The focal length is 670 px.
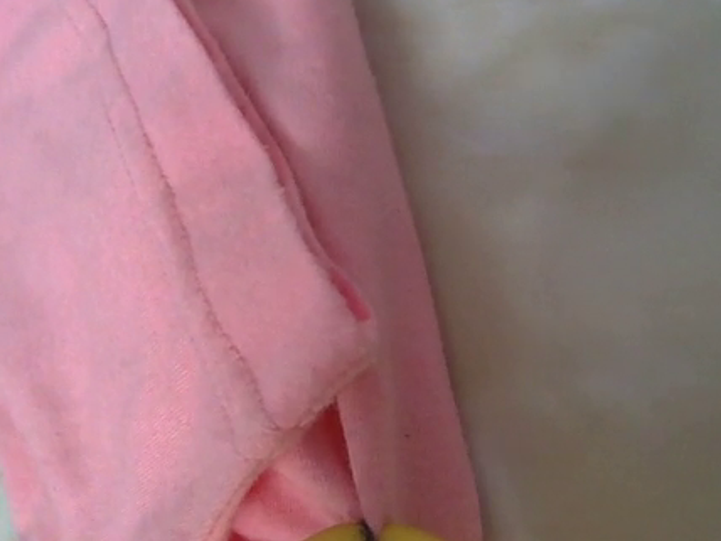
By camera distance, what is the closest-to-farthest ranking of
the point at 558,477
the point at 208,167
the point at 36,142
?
the point at 558,477, the point at 208,167, the point at 36,142

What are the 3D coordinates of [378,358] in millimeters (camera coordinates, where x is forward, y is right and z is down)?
(103, 3, 14)

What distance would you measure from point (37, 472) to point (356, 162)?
0.122 m

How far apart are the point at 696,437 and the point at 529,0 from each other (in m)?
0.072

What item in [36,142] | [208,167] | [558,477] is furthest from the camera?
[36,142]

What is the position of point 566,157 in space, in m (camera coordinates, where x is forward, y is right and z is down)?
(0.102, 0.032, -0.017)

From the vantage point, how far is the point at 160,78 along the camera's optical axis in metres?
0.137

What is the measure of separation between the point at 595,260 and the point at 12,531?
174 millimetres

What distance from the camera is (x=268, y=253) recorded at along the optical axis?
0.377 feet

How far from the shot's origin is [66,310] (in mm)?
162

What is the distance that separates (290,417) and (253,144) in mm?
48

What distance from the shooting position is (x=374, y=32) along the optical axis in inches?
5.00

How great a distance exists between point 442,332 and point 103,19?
0.345 feet

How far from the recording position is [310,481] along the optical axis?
110 mm

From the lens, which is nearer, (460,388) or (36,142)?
(460,388)

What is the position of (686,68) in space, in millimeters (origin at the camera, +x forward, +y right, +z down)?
(94, 46, -28)

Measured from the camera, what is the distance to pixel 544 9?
0.107 m

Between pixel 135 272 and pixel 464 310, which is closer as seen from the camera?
pixel 464 310

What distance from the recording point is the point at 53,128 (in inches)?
6.52

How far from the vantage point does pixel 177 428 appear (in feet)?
0.420

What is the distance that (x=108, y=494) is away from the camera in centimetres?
14.6

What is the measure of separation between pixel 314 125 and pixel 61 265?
0.275 ft

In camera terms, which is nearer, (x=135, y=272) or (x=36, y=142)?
(x=135, y=272)
